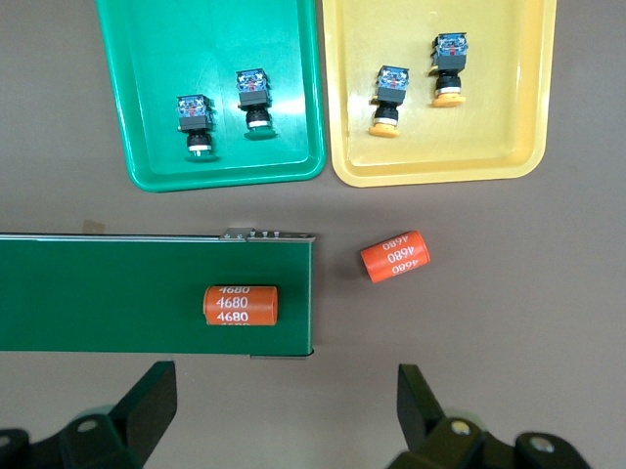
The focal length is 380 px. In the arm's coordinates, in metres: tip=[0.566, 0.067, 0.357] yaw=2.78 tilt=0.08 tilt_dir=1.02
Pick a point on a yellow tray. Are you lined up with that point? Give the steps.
Yellow tray: pixel (490, 137)
Where the gripper would land: (307, 237)
Error right in the picture ~ 0.237 m
Error up in the picture ~ 0.119 m
Picture right, in the arm's axes = (cos(yaw), sin(yaw)) = (cos(2.78), sin(2.78)) = (-0.935, 0.354)
Picture up, in the arm's axes = (-sin(yaw), cos(yaw)) = (-0.354, -0.935)
Move = error right * picture right + error up * picture up = 0.237 * (-0.935, 0.354) + 0.119 * (-0.354, -0.935) = (-0.264, -0.027) m
Target = tip + move = (0.566, 0.067) + (-0.264, -0.027) = (0.302, 0.040) m
Length of the move = sqrt((-0.264)**2 + (-0.027)**2) = 0.265 m
Lined up (within 0.02 m)? 0.265 >= 0.02, so no
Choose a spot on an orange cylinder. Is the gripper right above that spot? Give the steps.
Orange cylinder: pixel (403, 253)
Where the gripper would land: (307, 237)
Error right in the picture ~ 0.121 m
Error up in the picture ~ -0.027 m
Picture right, in the arm's axes = (cos(yaw), sin(yaw)) = (cos(2.78), sin(2.78)) = (-0.935, 0.354)
Picture up, in the arm's axes = (-sin(yaw), cos(yaw)) = (-0.354, -0.935)
Move = error right * picture right + error up * picture up = 0.121 * (-0.935, 0.354) + (-0.027) * (-0.354, -0.935) = (-0.104, 0.068) m
Target = tip + move = (0.566, 0.067) + (-0.104, 0.068) = (0.462, 0.135) m
Length of the move = sqrt((-0.104)**2 + 0.068**2) = 0.124 m
Lined up (within 0.02 m)? 0.124 >= 0.02, so no
